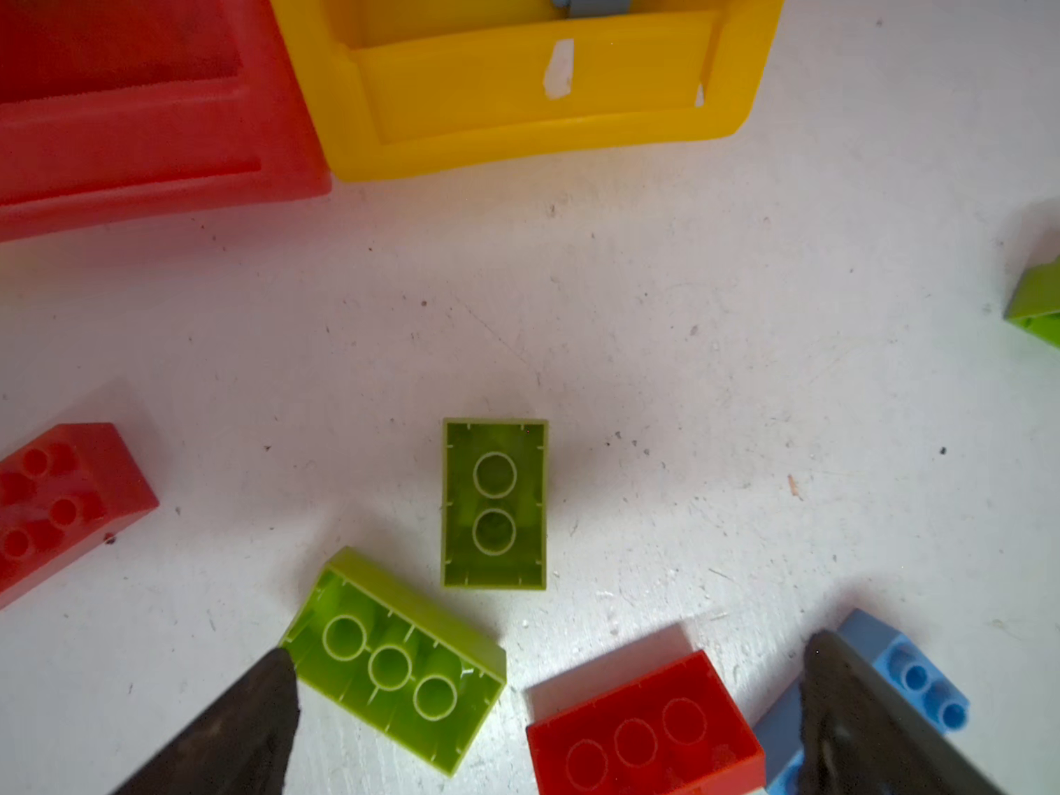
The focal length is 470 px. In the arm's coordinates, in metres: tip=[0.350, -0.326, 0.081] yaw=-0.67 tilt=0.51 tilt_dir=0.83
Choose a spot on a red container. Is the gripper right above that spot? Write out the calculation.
Red container: at (24, 117)
Going straight down, the gripper lands at: (499, 601)
Offset right in the picture: about -0.116 m
Offset up in the picture: about 0.120 m
Picture right, in the arm's axes = (cos(yaw), sin(yaw)) = (cos(-0.67), sin(-0.67)) = (0.784, -0.621)
Picture up, in the arm's axes = (-sin(yaw), cos(yaw)) = (0.621, 0.784)
Move = offset right * picture right + offset up * picture up = -0.116 * (0.784, -0.621) + 0.120 * (0.621, 0.784) = (-0.016, 0.166) m
Target = tip + move = (0.350, -0.326) + (-0.016, 0.166) = (0.334, -0.160) m
Distance to move = sqrt((-0.016)^2 + 0.166^2) = 0.167 m
Lined up (within 0.02 m)? 0.167 >= 0.02, so no
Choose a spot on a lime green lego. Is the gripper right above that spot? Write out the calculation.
Lime green lego: at (383, 651)
Going straight down, the gripper lands at: (499, 601)
Offset right in the picture: about -0.036 m
Offset up in the picture: about -0.016 m
Picture right, in the arm's axes = (cos(yaw), sin(yaw)) = (cos(-0.67), sin(-0.67)) = (0.784, -0.621)
Picture up, in the arm's axes = (-sin(yaw), cos(yaw)) = (0.621, 0.784)
Move = offset right * picture right + offset up * picture up = -0.036 * (0.784, -0.621) + (-0.016) * (0.621, 0.784) = (-0.038, 0.010) m
Target = tip + move = (0.350, -0.326) + (-0.038, 0.010) = (0.312, -0.316) m
Distance to move = sqrt((-0.038)^2 + 0.010^2) = 0.039 m
Lined up (within 0.02 m)? 0.039 >= 0.02, so no
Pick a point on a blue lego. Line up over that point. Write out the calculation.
Blue lego: at (882, 645)
Going straight down, the gripper lands at: (499, 601)
Offset right in the picture: about 0.122 m
Offset up in the picture: about -0.016 m
Picture right, in the arm's axes = (cos(yaw), sin(yaw)) = (cos(-0.67), sin(-0.67)) = (0.784, -0.621)
Picture up, in the arm's axes = (-sin(yaw), cos(yaw)) = (0.621, 0.784)
Move = offset right * picture right + offset up * picture up = 0.122 * (0.784, -0.621) + (-0.016) * (0.621, 0.784) = (0.086, -0.088) m
Target = tip + move = (0.350, -0.326) + (0.086, -0.088) = (0.436, -0.414) m
Distance to move = sqrt(0.086^2 + (-0.088)^2) = 0.123 m
Lined up before moving (within 0.02 m)? 0.123 >= 0.02, so no
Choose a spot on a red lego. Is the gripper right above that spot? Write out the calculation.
Red lego: at (654, 753)
Going straight down, the gripper lands at: (499, 601)
Offset right in the picture: about 0.045 m
Offset up in the picture: about -0.041 m
Picture right, in the arm's axes = (cos(yaw), sin(yaw)) = (cos(-0.67), sin(-0.67)) = (0.784, -0.621)
Picture up, in the arm's axes = (-sin(yaw), cos(yaw)) = (0.621, 0.784)
Move = offset right * picture right + offset up * picture up = 0.045 * (0.784, -0.621) + (-0.041) * (0.621, 0.784) = (0.010, -0.060) m
Target = tip + move = (0.350, -0.326) + (0.010, -0.060) = (0.360, -0.386) m
Distance to move = sqrt(0.010^2 + (-0.060)^2) = 0.061 m
Lined up (within 0.02 m)? 0.061 >= 0.02, so no
